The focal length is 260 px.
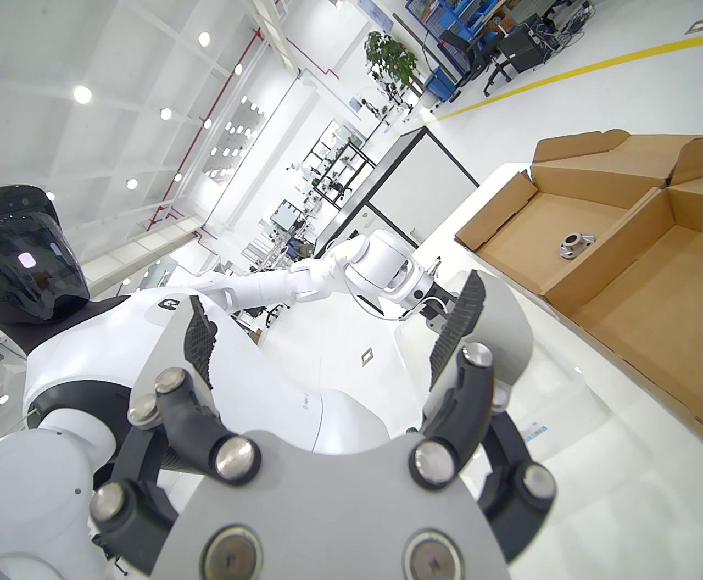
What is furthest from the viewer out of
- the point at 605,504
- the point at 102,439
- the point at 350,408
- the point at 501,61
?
the point at 501,61

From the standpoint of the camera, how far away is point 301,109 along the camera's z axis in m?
5.54

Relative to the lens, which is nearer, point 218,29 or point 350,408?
point 350,408

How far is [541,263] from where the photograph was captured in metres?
0.48

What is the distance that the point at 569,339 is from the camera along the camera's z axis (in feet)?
1.21

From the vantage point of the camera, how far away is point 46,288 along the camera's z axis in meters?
0.39

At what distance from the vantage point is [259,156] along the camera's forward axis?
5.73m

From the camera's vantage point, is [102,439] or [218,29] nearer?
[102,439]

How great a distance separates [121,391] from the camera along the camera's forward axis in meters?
0.33

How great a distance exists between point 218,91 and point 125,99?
2.17 m

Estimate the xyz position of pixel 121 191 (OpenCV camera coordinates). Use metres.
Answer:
(-3.994, -1.663, 4.738)

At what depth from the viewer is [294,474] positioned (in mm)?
56

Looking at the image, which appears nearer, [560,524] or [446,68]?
[560,524]

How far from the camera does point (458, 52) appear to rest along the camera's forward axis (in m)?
3.52

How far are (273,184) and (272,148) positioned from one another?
0.77 m

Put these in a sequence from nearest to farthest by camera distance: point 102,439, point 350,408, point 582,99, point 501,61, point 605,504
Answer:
1. point 605,504
2. point 102,439
3. point 350,408
4. point 582,99
5. point 501,61

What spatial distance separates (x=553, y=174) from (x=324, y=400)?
0.68 m

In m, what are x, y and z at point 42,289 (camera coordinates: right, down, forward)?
(-0.450, 0.012, 0.379)

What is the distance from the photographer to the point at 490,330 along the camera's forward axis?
7.8 centimetres

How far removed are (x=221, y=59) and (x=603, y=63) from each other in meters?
5.76

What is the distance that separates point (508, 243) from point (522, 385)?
1.099 feet

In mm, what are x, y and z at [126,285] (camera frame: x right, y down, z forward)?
(-4735, 91, 5808)

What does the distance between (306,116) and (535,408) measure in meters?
6.50
